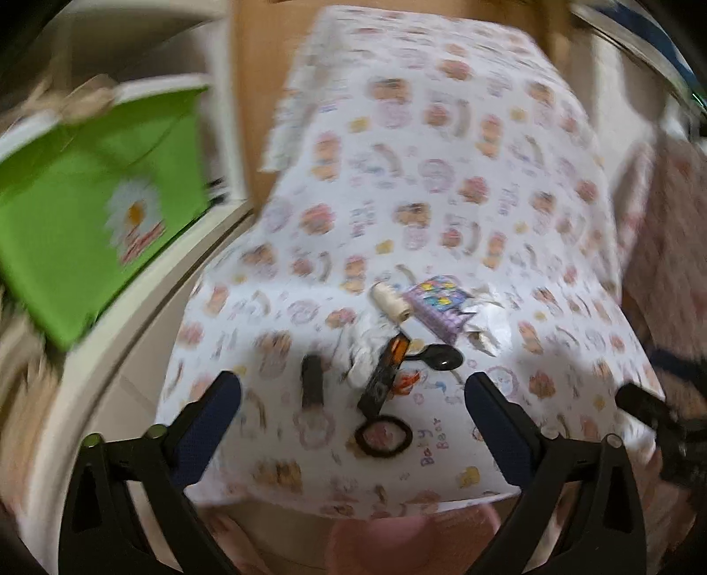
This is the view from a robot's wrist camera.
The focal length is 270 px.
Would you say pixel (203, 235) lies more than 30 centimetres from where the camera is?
Yep.
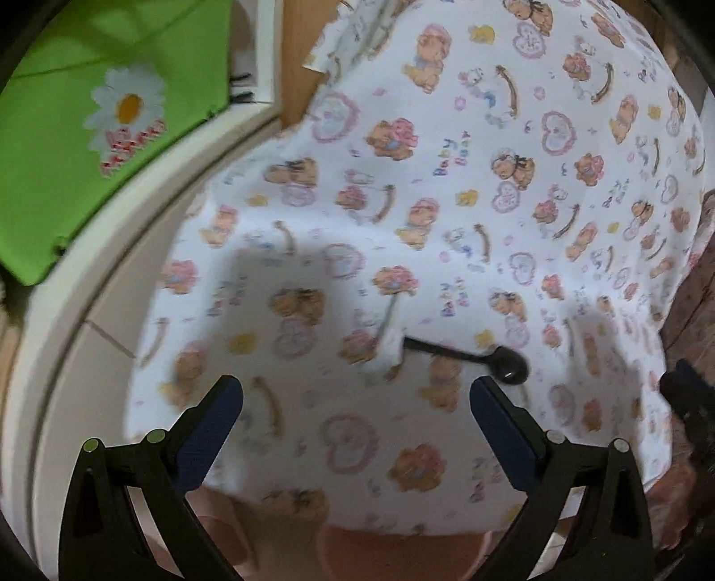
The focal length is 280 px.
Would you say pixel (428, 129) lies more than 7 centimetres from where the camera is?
Yep.
